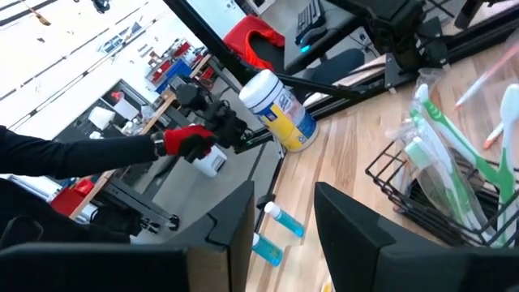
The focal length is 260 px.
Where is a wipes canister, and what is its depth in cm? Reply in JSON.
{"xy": [269, 100], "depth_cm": 62.5}
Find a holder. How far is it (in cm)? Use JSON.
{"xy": [413, 203], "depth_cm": 30.4}
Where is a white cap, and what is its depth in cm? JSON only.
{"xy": [272, 209], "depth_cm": 48.0}
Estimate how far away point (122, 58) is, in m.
4.56
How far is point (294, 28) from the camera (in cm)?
133.6
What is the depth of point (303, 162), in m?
0.66
